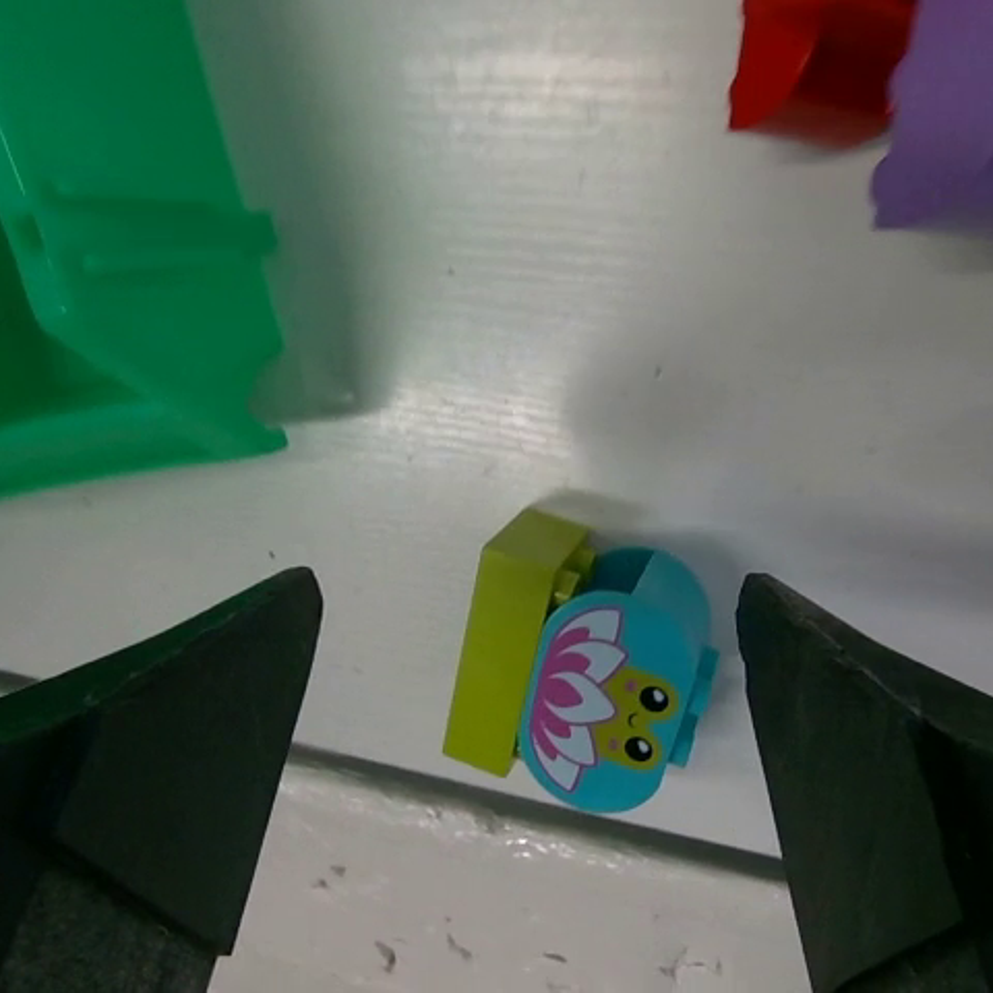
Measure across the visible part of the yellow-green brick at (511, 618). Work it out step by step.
Real size ≈ 7.0 cm
Endpoints: (457, 760), (552, 515)
Size in the image = √((552 − 457)² + (760 − 515)²) = 263 px
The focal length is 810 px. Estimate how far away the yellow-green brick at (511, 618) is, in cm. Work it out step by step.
Distance from the camera = focal length × real size ÷ size in the image = 810 × 7.0 ÷ 263 = 21.6 cm
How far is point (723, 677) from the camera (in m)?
0.221
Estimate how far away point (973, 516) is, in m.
0.191
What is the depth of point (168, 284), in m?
0.184
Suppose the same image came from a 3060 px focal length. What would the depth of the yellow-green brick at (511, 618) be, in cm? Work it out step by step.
Distance from the camera = focal length × real size ÷ size in the image = 3060 × 7.0 ÷ 263 = 81.4 cm
